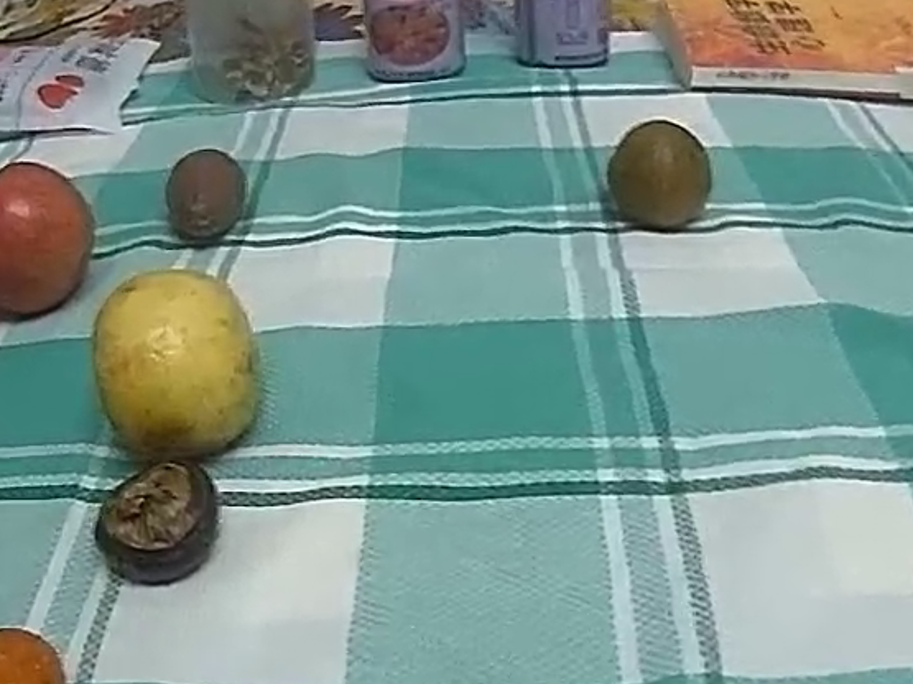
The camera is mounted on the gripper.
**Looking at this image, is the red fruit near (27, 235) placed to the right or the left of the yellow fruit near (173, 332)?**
left

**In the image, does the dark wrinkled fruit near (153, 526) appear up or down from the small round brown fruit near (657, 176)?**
down

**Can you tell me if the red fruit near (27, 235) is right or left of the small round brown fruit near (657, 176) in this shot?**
left

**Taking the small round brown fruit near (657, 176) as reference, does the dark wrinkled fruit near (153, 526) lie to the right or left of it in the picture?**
left

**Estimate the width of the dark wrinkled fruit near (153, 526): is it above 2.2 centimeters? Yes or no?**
yes

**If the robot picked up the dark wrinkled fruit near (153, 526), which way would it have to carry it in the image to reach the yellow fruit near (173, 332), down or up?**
up

